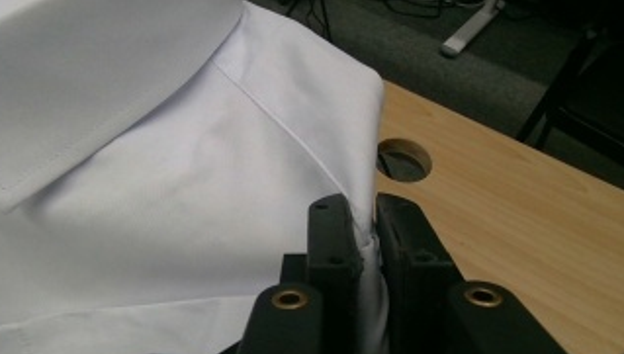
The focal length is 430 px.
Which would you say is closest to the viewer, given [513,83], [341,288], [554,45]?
[341,288]

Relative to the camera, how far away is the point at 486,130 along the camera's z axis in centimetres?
38.2

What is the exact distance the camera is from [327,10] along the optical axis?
5.747 ft

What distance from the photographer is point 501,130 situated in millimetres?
1356

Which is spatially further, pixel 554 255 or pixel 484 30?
pixel 484 30

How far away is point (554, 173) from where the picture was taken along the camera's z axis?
0.353 meters

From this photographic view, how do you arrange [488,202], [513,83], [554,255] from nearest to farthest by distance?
[554,255]
[488,202]
[513,83]

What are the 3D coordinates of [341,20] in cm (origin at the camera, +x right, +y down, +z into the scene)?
(11.8, -61.9, 171.7)

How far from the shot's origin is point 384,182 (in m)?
0.334

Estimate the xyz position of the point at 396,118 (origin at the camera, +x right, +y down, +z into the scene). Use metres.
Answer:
(0.076, -0.052, 0.383)

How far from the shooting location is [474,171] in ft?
1.144

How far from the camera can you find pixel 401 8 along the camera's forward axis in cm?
180.6

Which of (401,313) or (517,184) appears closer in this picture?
(401,313)

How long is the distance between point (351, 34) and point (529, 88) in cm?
68.3

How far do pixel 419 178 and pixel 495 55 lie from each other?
149.9 cm

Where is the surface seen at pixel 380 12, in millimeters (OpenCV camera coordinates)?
(282, -672, 1772)

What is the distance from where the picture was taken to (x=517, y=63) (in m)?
1.611

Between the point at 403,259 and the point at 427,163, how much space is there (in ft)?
0.959

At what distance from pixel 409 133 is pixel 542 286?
160 mm

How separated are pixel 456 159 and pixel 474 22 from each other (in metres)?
1.572

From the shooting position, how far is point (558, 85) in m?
0.853

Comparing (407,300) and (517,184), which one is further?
(517,184)

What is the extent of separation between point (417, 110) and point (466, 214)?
0.384ft
